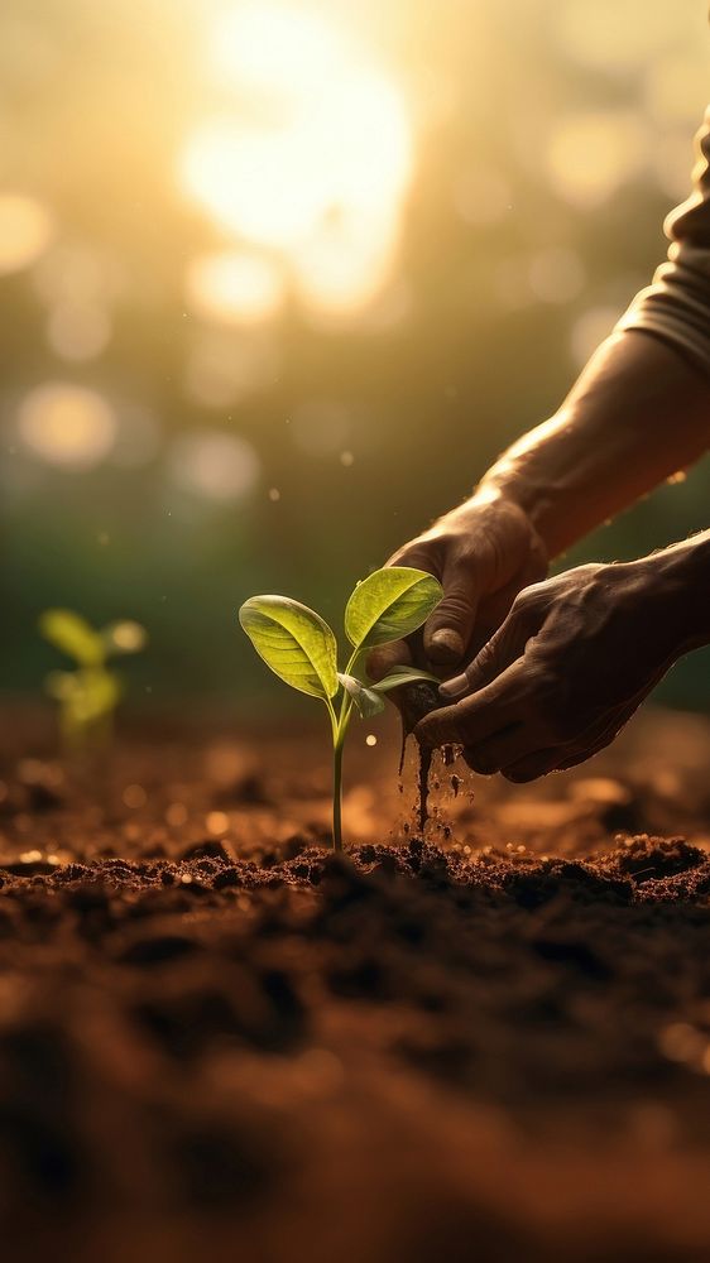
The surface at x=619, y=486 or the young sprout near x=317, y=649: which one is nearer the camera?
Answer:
The closer one is the young sprout near x=317, y=649.
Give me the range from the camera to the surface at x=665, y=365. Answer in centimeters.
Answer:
It's roughly 93.1 centimeters from the lens.
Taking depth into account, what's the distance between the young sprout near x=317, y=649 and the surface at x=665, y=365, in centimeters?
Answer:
My estimate is 30.6 centimeters.
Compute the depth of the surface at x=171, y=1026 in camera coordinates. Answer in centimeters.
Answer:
Maybe 53.6 centimeters.
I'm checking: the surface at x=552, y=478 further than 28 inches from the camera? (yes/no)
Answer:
Yes
